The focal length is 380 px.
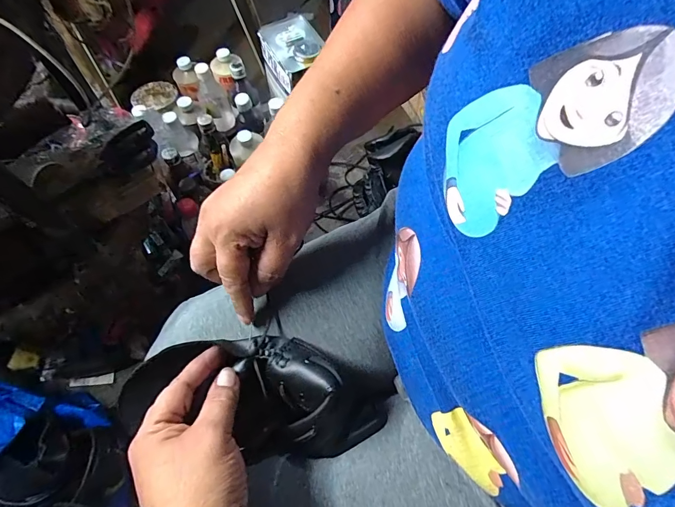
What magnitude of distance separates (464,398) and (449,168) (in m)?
0.120

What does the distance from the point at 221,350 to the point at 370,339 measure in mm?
117

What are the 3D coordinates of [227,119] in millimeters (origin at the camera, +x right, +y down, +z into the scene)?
(-267, -325, 929)

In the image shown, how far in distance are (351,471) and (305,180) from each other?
207 millimetres

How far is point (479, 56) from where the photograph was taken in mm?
152

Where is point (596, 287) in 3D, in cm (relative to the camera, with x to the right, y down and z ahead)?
(8.3, 1.1, 12.2)

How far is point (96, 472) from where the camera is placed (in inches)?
22.09

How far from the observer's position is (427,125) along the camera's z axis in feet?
0.616

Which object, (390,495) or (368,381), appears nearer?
(390,495)

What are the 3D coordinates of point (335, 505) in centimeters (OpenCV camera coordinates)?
(-0.1, 16.8, 25.6)

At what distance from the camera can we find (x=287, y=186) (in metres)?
0.260

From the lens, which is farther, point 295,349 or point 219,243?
point 295,349

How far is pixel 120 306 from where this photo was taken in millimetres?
693

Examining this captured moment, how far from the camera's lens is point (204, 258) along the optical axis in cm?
28.0

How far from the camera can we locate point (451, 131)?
16.5cm

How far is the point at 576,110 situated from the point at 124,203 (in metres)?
0.522

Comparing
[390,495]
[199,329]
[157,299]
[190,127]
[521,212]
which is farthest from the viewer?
[190,127]

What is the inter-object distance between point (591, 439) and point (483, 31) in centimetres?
15.1

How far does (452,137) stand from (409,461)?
22.2 centimetres

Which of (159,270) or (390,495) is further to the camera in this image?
(159,270)

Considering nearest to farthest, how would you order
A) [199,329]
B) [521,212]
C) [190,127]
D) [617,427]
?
[617,427] < [521,212] < [199,329] < [190,127]

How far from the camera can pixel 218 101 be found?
2.921ft

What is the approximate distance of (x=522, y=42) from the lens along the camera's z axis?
0.139 metres
